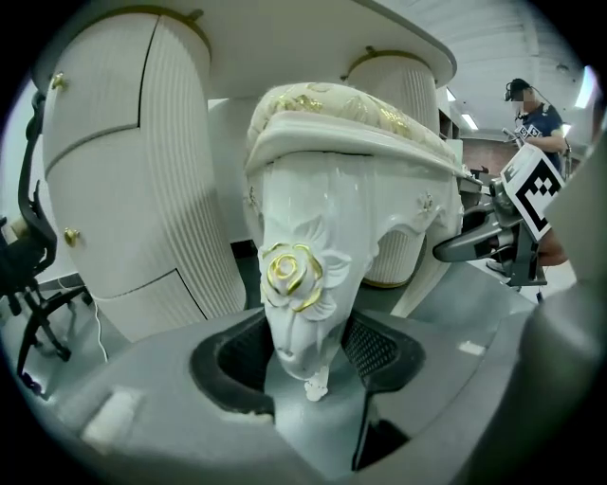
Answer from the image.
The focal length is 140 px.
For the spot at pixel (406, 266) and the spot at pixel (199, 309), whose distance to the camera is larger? the spot at pixel (406, 266)
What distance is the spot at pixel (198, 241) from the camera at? 22.8 cm
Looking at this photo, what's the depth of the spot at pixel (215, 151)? 47.9 cm
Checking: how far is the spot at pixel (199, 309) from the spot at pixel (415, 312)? 58.0 cm
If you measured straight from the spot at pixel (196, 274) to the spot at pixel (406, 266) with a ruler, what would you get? 58.0 cm
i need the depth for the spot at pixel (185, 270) 19.8 cm
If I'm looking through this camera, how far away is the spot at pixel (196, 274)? 21.9 cm
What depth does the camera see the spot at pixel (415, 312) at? 36.3 cm
